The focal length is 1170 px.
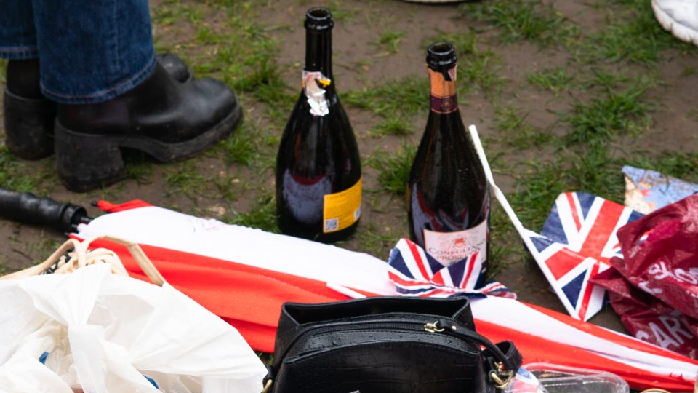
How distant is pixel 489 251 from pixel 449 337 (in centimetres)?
79

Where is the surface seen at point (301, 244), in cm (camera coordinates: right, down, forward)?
(-11, 11, 271)

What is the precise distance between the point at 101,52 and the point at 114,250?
23.0 inches

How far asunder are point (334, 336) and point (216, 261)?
60 cm

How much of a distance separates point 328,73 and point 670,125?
1.16m

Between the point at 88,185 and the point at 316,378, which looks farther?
the point at 88,185

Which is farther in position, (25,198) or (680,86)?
(680,86)

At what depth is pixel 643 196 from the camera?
2.99m

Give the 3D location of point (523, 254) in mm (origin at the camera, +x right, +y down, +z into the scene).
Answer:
(430, 142, 2875)

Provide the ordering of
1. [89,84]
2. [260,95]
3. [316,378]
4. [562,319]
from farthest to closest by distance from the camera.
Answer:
1. [260,95]
2. [89,84]
3. [562,319]
4. [316,378]

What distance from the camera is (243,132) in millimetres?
3320

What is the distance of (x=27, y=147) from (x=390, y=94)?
105 centimetres

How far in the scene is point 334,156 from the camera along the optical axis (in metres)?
2.80

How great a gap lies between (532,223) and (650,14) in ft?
3.89

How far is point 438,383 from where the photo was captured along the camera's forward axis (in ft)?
6.95

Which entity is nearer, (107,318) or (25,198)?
(107,318)

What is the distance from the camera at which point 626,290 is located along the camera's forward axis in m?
2.61

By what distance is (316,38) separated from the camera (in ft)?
8.66

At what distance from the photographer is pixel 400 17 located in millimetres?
3861

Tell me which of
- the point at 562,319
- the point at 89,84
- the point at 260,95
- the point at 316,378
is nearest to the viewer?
the point at 316,378

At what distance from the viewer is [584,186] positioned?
3102 millimetres

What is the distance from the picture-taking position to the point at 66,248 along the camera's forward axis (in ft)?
7.69

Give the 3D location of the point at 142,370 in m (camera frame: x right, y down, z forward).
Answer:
(-0.38, 0.32, 2.12)
